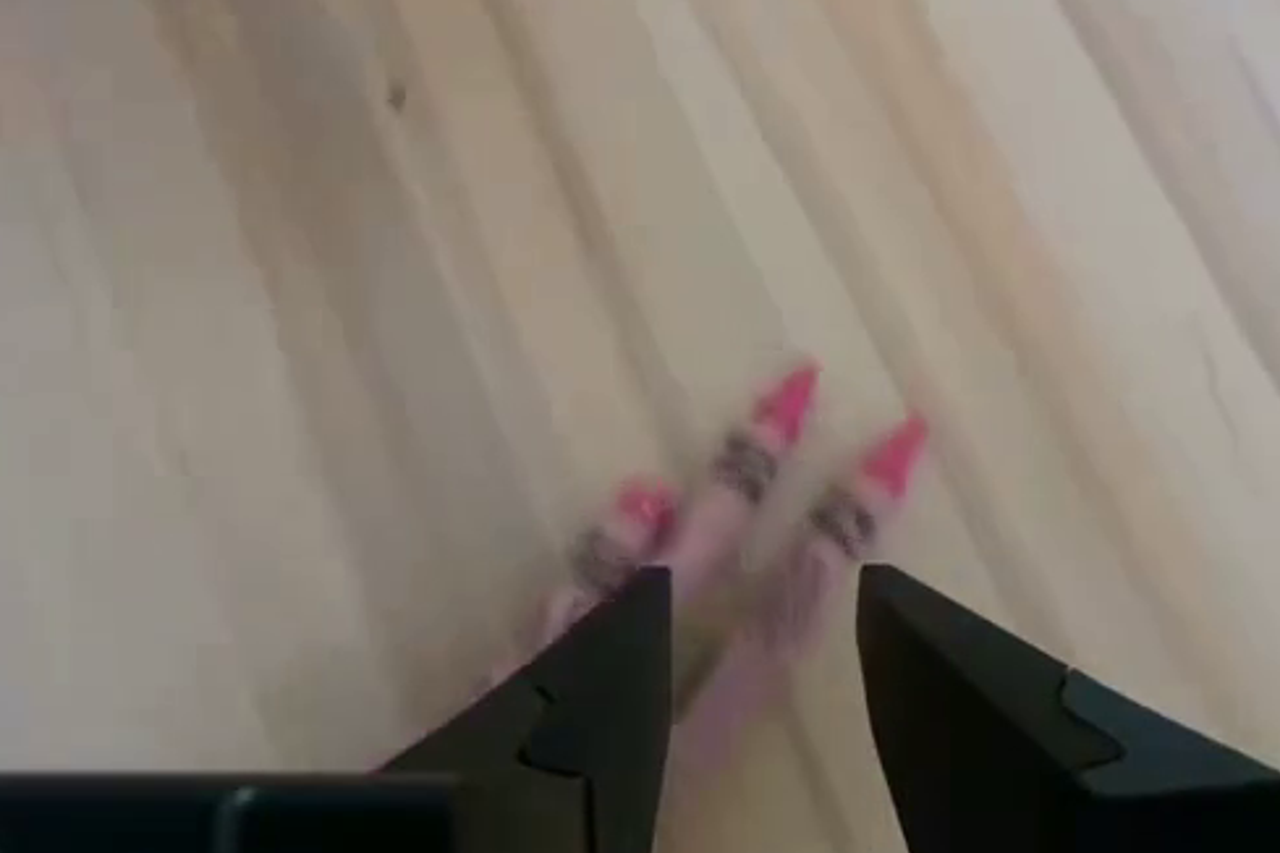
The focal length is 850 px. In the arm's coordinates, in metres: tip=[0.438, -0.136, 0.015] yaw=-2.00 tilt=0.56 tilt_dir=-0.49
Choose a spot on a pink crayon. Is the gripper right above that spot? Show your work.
Pink crayon: at (859, 506)
Spot straight below the gripper: (764, 599)
Offset right in the image ≈ 0.014 m
Offset up in the image ≈ 0.014 m
Image right, in the arm's axes = (cos(yaw), sin(yaw)) = (cos(-2.00), sin(-2.00)) = (-0.416, -0.909)
Image up, in the arm's axes = (-sin(yaw), cos(yaw)) = (0.909, -0.416)
Move = offset right · image right + offset up · image up = 0.014 · (-0.416, -0.909) + 0.014 · (0.909, -0.416) = (0.007, -0.019) m
Target = tip + move = (0.438, -0.136) + (0.007, -0.019) = (0.445, -0.155) m
Distance to move = √(0.007² + (-0.019)²) = 0.02025 m
Lined up (within 0.02 m)? 0.02025 ≥ 0.02, so no
